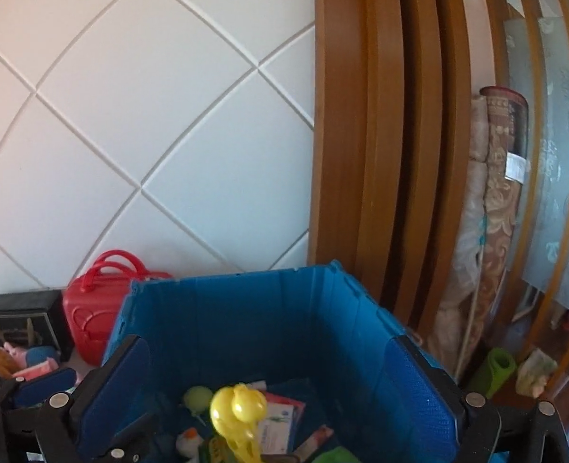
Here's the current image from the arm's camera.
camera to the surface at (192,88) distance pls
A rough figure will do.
0.61 m
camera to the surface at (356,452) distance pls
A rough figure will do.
0.40 m
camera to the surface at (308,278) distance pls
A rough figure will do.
0.56 m
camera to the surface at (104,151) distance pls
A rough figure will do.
0.58 m
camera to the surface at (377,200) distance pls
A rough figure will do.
0.67 m
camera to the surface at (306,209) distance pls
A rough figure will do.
0.78 m
